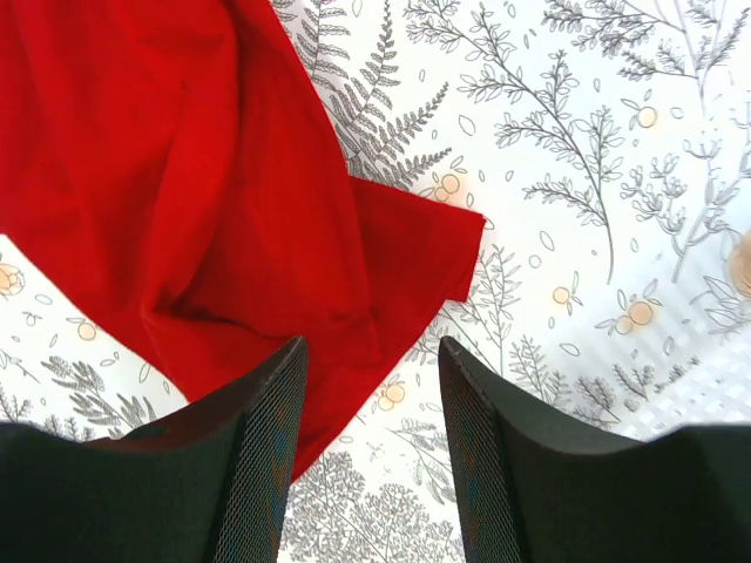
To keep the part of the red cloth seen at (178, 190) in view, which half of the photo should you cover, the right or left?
right
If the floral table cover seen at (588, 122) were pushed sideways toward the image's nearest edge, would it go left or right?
right
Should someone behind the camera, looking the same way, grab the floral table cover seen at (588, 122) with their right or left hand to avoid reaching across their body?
right
